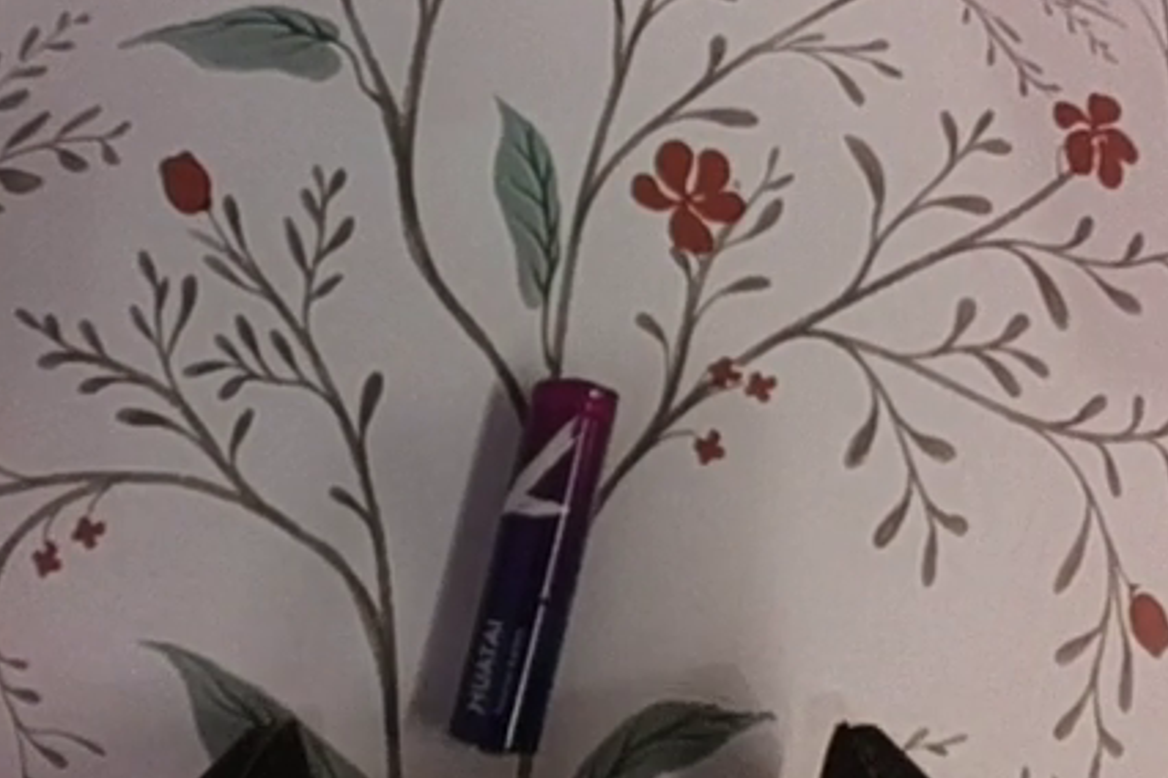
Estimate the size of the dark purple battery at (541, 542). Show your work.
True size ≈ 4.3 cm
Edge pixels: (490, 748), (581, 381)
Size in the image = √((581 - 490)² + (748 - 381)²) = 378 px
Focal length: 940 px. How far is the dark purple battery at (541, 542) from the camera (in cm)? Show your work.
Distance = focal length × true size / size in the image = 940 × 4.3 / 378 = 10.7 cm
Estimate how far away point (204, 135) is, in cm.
12.1
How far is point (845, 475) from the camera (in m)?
0.117
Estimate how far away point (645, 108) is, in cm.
13.0
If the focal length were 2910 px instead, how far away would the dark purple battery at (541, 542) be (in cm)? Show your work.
Distance = focal length × true size / size in the image = 2910 × 4.3 / 378 = 33.1 cm
